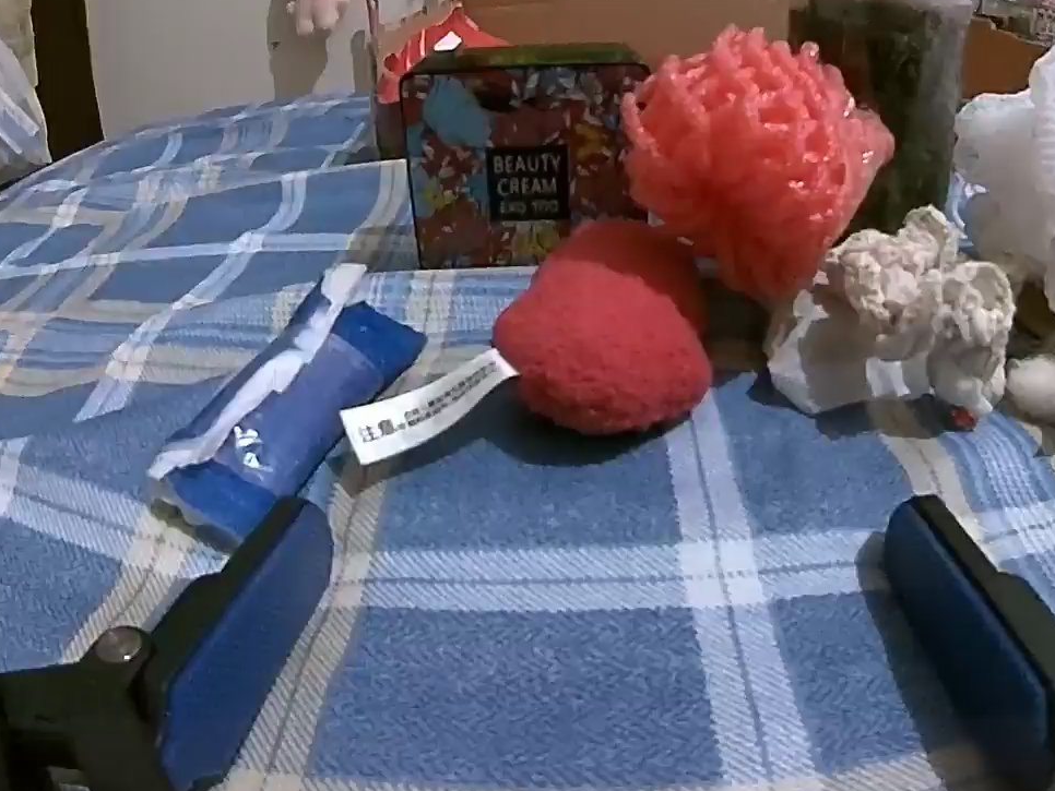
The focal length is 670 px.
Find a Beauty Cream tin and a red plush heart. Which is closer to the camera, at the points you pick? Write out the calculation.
Beauty Cream tin: at (524, 157), depth ~ 17.9 cm
Red plush heart: at (606, 337), depth ~ 12.6 cm
Compare the depths: 12.6 < 17.9
Answer: red plush heart
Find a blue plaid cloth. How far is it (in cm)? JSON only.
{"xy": [562, 648], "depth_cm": 9.1}
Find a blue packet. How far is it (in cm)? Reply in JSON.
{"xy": [289, 408], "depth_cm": 12.2}
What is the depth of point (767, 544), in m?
0.11
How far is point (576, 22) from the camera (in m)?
0.49
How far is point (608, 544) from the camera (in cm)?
11.0
